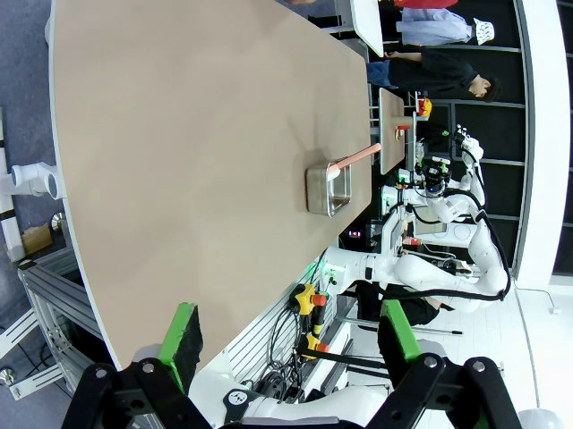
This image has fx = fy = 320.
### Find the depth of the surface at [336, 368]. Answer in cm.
144.1

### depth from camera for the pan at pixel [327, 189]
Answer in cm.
69.8

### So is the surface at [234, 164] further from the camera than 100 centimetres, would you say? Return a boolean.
False

